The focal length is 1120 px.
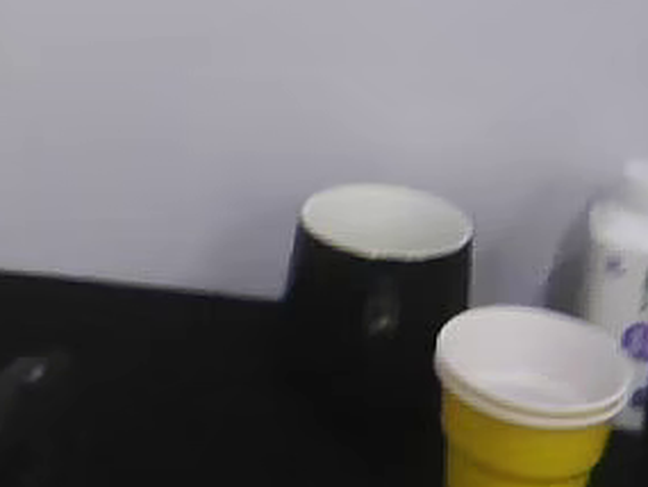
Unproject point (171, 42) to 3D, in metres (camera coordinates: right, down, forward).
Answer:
(-0.085, -0.112, 0.618)

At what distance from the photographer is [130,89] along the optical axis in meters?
0.63

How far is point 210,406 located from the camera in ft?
1.75

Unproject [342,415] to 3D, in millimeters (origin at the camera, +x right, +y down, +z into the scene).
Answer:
(9, 79, 531)

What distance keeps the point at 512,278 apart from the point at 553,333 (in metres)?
0.18

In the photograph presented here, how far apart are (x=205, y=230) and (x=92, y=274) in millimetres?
73

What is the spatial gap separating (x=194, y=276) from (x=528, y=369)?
261 mm

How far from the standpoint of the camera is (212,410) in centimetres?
53.2

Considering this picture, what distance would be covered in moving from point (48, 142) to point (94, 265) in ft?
0.26

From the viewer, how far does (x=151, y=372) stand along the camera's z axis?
1.833ft

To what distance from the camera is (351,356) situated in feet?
1.71

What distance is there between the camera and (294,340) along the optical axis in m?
0.55

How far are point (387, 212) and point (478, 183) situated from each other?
0.220 ft

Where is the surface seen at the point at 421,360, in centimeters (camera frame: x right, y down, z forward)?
(4.5, 5.4, 52.5)

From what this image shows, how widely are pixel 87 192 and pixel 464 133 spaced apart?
0.22 meters

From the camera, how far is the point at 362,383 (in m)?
0.52

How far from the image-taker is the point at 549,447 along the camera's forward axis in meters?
0.42

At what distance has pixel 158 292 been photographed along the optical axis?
638 millimetres
